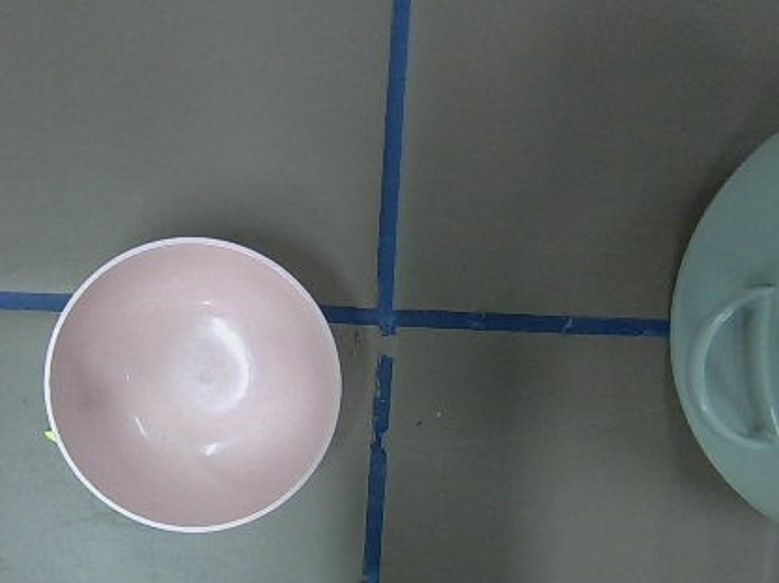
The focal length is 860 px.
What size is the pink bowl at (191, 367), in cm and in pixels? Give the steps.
Physical size ≈ 15.0 cm
Edge pixels: (88, 279), (296, 488)
Apparent size = √((296 - 88)² + (488 - 279)²) = 295 px
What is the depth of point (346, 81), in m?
0.481
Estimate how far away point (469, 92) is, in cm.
48.1
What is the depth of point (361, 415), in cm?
50.5
